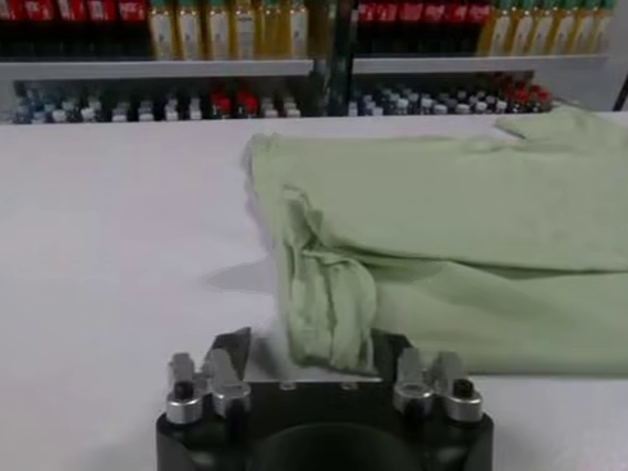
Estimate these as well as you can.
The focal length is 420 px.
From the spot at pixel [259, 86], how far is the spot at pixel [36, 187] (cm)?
Roughly 111.2 cm.
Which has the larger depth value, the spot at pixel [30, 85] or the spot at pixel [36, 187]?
The spot at pixel [30, 85].
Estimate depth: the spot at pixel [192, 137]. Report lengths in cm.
Roughly 48.0 cm.
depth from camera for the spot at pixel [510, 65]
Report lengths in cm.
Roughly 134.4 cm.
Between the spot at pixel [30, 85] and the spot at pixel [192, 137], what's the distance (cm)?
Roughly 111.6 cm.
